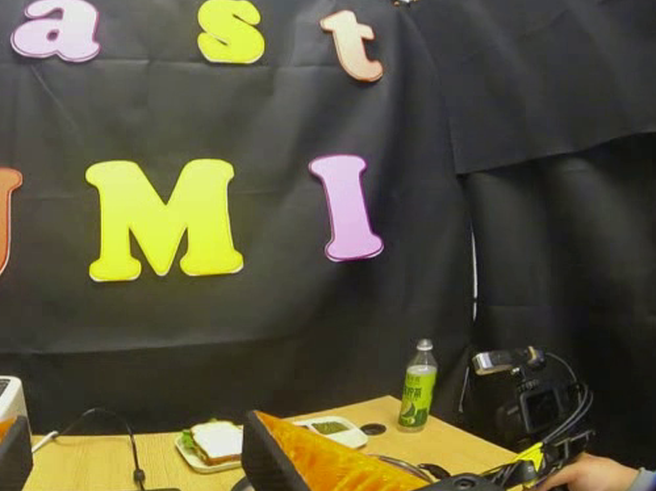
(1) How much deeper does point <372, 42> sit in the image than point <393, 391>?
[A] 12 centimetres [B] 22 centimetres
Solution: B
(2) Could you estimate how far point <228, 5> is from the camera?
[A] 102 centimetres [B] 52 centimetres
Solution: A
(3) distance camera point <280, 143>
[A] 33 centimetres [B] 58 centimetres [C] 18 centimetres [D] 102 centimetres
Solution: D
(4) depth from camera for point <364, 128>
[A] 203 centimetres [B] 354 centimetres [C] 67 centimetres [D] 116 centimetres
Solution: D
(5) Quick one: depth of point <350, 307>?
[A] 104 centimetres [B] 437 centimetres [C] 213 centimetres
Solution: A
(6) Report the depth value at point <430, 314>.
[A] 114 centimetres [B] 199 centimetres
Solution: A
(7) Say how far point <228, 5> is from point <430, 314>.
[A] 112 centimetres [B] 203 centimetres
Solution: A
